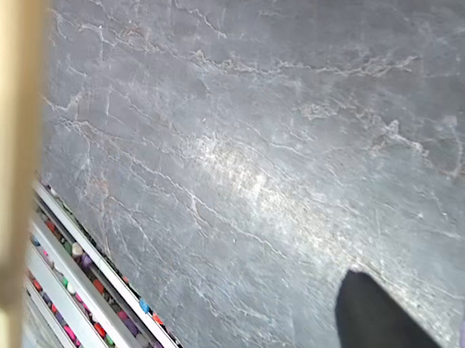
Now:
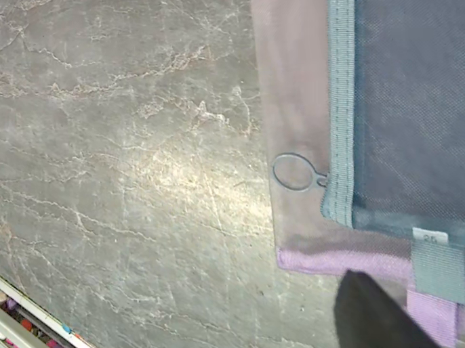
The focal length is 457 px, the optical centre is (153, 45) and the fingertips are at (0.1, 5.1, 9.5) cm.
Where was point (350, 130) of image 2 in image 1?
out of view
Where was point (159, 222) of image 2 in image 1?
[296, 239]
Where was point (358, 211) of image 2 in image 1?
out of view
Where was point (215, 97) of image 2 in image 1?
[415, 121]
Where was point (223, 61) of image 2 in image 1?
[439, 81]
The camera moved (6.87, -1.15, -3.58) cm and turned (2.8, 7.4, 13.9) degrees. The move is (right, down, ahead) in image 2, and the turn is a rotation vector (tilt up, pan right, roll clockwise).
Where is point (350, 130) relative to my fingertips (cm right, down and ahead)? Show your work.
In image 1: out of view, so can't triangulate
Depth ~ 23.0 cm
Right of the camera ~ 9.9 cm
Down from the camera ~ 4.0 cm
Offset = (right, down, depth) - fingertips = (9.9, 4.0, 23.0) - (0.1, 5.1, 9.5) = (9.8, -1.1, 13.5) cm
Between the fingers? no
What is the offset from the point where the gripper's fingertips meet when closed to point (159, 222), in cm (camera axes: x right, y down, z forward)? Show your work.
In image 1: (296, 239)
Lens distortion: small
Corrected for the turn = (296, 239) rotated by (-2.8, -7.4, -13.9) degrees = (280, 225)
Shift in x = 280 - 159 = 121 px
Pixels from centre = 280 - 153 = 127 px
Depth = (focal length * move right - pixels from centre * move ahead) / shift = (457 * 6.87 - 127 * (-3.58)) / 121 = (3139.59 - (-454.66)) / 121 = 3594.25 / 121 = 29.7 cm
Right of the camera ~ 0.4 cm
Down from the camera ~ 10.8 cm
Offset = (right, down, depth) - fingertips = (0.4, 10.8, 29.7) - (0.1, 5.1, 9.5) = (0.3, 5.7, 20.2) cm
Between the fingers? no
